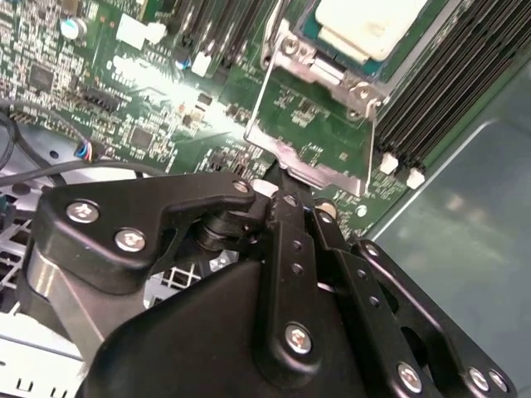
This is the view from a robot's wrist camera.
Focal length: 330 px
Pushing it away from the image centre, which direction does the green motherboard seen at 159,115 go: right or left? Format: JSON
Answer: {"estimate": "left"}
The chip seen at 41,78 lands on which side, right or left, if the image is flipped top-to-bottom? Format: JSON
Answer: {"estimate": "left"}
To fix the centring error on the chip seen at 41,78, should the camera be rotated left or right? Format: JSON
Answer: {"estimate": "left"}
